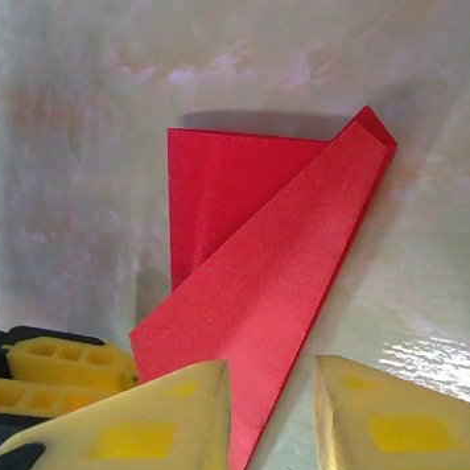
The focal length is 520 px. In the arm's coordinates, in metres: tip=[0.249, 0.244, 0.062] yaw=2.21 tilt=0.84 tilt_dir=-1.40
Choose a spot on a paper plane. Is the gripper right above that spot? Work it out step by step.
Paper plane: at (258, 259)
Spot straight below the gripper: (412, 309)
Offset right in the picture ≈ -0.045 m
Offset up in the picture ≈ 0.008 m
Picture right, in the arm's axes = (cos(yaw), sin(yaw)) = (cos(2.21), sin(2.21)) = (-0.597, 0.803)
Picture up, in the arm's axes = (-sin(yaw), cos(yaw)) = (-0.803, -0.597)
Move = offset right × picture right + offset up × picture up = -0.045 × (-0.597, 0.803) + 0.008 × (-0.803, -0.597) = (0.020, -0.041) m
Target = tip + move = (0.249, 0.244) + (0.020, -0.041) = (0.269, 0.203) m
Length of the move = √(0.020² + (-0.041)²) = 0.046 m
Lined up (within 0.02 m)? 0.046 ≥ 0.02, so no
